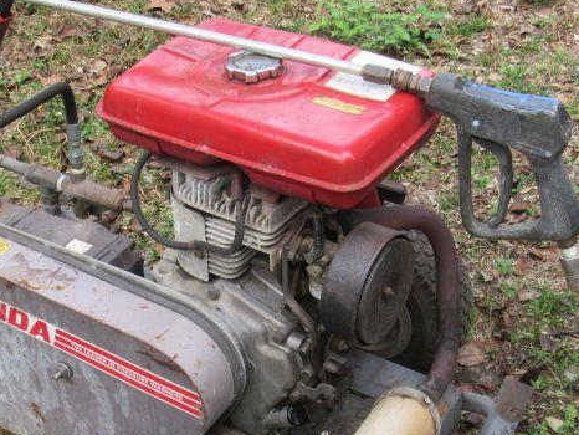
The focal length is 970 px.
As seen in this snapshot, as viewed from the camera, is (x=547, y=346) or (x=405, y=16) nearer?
(x=547, y=346)

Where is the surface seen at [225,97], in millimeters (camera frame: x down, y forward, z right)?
(-319, 2604, -171)

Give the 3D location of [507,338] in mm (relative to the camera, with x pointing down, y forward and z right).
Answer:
(471, 3776, 845)

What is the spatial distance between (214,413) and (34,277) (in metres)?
0.65

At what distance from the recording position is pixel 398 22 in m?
5.33

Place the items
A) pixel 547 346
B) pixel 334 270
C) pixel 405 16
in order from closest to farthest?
pixel 334 270, pixel 547 346, pixel 405 16

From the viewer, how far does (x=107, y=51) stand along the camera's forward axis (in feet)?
17.7

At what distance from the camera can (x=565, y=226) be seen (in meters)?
2.47

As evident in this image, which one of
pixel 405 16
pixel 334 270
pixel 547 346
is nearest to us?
pixel 334 270

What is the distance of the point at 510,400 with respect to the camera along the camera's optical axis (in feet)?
9.89

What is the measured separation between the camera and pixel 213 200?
2.72 meters

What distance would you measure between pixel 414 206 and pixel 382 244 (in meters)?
0.29

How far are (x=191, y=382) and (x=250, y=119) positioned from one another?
2.32 ft

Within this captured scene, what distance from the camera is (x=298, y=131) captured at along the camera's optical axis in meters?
2.47

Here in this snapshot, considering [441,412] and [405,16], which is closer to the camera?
[441,412]

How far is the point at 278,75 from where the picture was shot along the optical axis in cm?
269

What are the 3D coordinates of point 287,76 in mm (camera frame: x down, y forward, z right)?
(-386, 2694, -6)

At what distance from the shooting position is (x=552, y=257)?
13.5ft

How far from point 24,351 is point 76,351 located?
0.23 m

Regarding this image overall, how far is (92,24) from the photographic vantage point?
5.62 metres

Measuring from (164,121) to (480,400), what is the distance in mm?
1371

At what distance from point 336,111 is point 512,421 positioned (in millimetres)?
1176

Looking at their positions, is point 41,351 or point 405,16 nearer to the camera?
point 41,351
